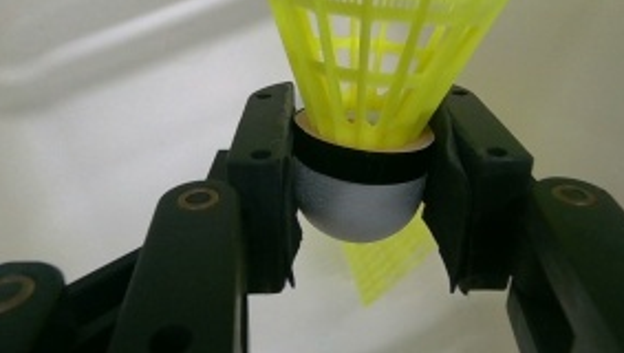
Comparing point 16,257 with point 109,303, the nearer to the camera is point 109,303.
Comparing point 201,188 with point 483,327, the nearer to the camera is point 201,188.
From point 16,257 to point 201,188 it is one hundred sixty-four millimetres.
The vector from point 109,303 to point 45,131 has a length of one hundred fifty-six millimetres.
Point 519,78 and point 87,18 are one hundred ninety-four millimetres apart.
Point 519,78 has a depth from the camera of two hundred eighteen millimetres.
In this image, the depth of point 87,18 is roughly one hundred ninety-nine millimetres.
